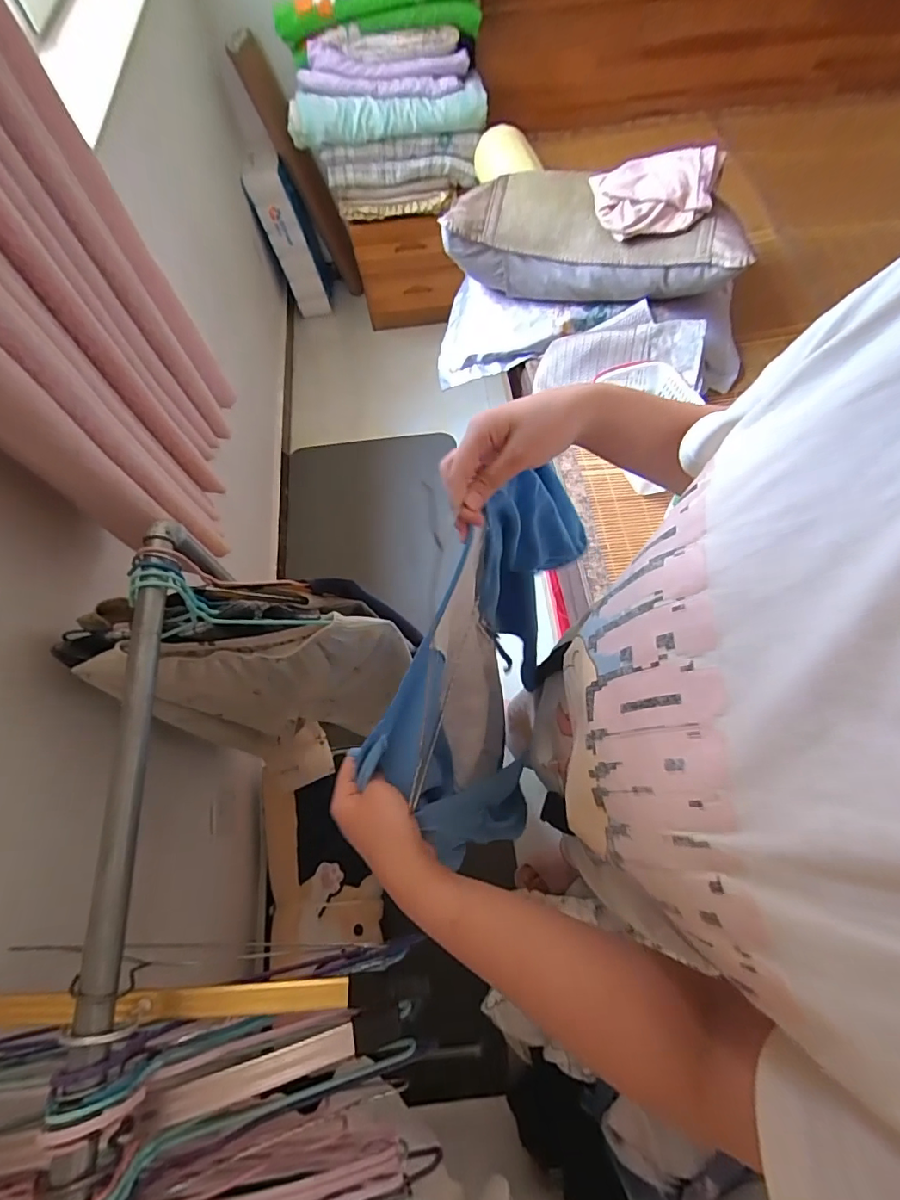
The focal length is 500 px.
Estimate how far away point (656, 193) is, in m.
1.013
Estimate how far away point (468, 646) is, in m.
0.494
